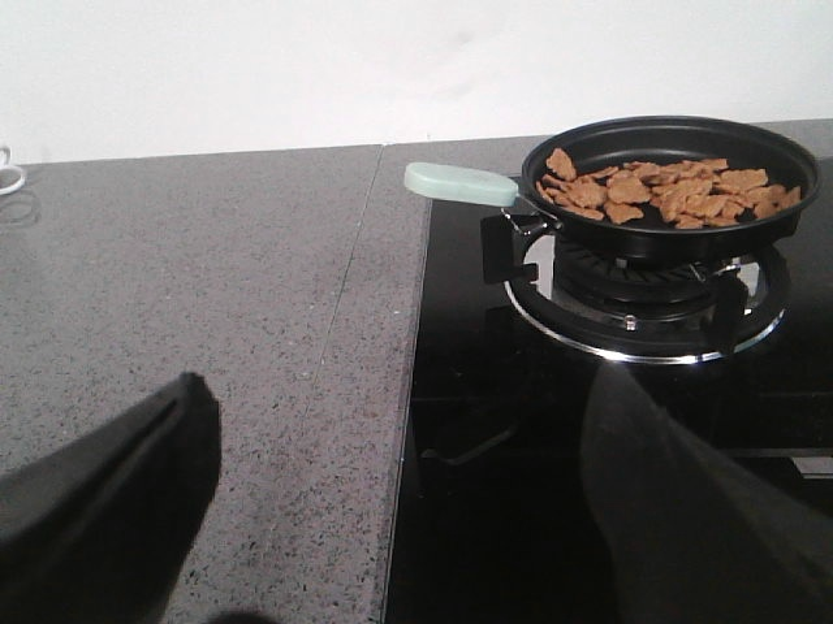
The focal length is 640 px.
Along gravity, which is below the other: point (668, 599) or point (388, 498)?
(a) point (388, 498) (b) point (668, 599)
(a)

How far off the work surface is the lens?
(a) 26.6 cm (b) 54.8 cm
(a)

